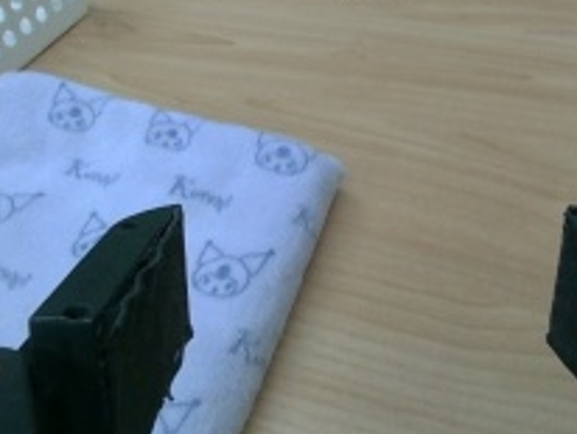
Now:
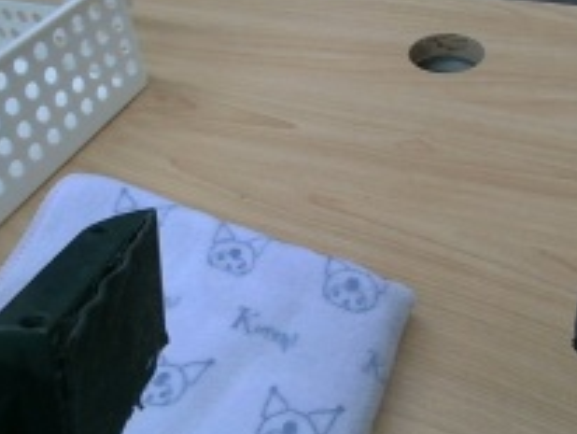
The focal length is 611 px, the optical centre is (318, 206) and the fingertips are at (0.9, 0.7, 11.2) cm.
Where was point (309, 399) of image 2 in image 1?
[242, 245]
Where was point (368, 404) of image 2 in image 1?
[298, 251]
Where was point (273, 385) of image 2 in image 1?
[208, 239]
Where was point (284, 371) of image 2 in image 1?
[218, 227]
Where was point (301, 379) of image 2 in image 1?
[235, 232]
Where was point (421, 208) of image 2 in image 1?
[353, 104]
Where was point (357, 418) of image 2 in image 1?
[287, 262]
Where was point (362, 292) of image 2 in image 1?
[292, 158]
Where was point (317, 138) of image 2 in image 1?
[255, 52]
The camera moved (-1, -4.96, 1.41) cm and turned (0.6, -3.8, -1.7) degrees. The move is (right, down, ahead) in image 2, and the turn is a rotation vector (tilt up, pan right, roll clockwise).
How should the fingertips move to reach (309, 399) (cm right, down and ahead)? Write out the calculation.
Match in image 1: (242, 245)
Lens distortion: small
Without the rotation = (242, 245) rotated by (-0.6, 3.8, 1.7) degrees = (282, 250)
Disparity in y = 250 − 399 = -149 px
Pixels from centre = 250 − 206 = 44 px
Depth = (focal length × move down − pixels from centre × move ahead) / disparity = (611 × (-4.96) − 44 × 1.41) / (-149) = (-3030.56 − 62.04) / (-149) = -3092.6 / (-149) = 20.8 cm
Right of the camera = (x − centre x) × depth / focal length = (309 − 318) × 20.8 / 611 = -0.3 cm
Down from the camera = (y − centre y) × depth / focal length = (399 − 206) × 20.8 / 611 = 6.6 cm
From the fingertips = (right, down, depth) − fingertips = (-0.3, 6.6, 20.8) − (0.9, 0.7, 11.2) = (-1.2, 5.9, 9.6) cm
Would closing now pinch that exact spot? no
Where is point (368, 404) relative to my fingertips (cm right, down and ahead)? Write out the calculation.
Match in image 1: (298, 251)
Lens distortion: small
Without the rotation = (298, 251) rotated by (-0.6, 3.8, 1.7) degrees = (337, 257)
Disparity in y = 257 − 404 = -147 px
Pixels from centre = 257 − 206 = 51 px
Depth = (focal length × move down − pixels from centre × move ahead) / disparity = (611 × (-4.96) − 51 × 1.41) / (-147) = (-3030.56 − 71.91) / (-147) = -3102.47 / (-147) = 21.1 cm
Right of the camera = (x − centre x) × depth / focal length = (368 − 318) × 21.1 / 611 = 1.7 cm
Down from the camera = (y − centre y) × depth / focal length = (404 − 206) × 21.1 / 611 = 6.8 cm
From the fingertips = (right, down, depth) − fingertips = (1.7, 6.8, 21.1) − (0.9, 0.7, 11.2) = (0.8, 6.1, 9.9) cm
Would closing now pinch that exact spot? no
